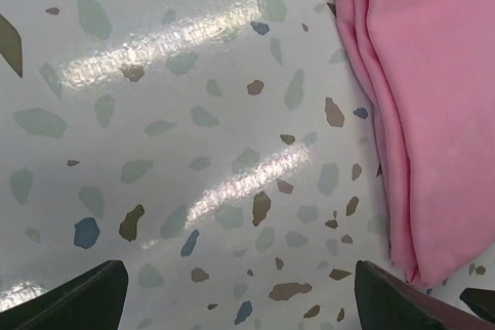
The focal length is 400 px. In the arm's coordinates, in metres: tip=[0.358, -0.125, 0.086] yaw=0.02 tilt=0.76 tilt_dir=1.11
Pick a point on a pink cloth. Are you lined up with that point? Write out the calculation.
Pink cloth: at (462, 42)
Spot straight below the gripper: (185, 223)
Offset right in the image ≈ 0.178 m
Offset up in the image ≈ 0.107 m
Image right, in the arm's axes = (cos(yaw), sin(yaw)) = (cos(0.02), sin(0.02)) = (1.000, 0.020)
Image up, in the arm's axes = (-sin(yaw), cos(yaw)) = (-0.020, 1.000)
Move = offset right × image right + offset up × image up = 0.178 × (1.000, 0.020) + 0.107 × (-0.020, 1.000) = (0.176, 0.111) m
Target = tip + move = (0.358, -0.125) + (0.176, 0.111) = (0.534, -0.014) m
Length of the move = √(0.176² + 0.111²) = 0.208 m
Lined up (within 0.02 m)? 0.208 ≥ 0.02, so no
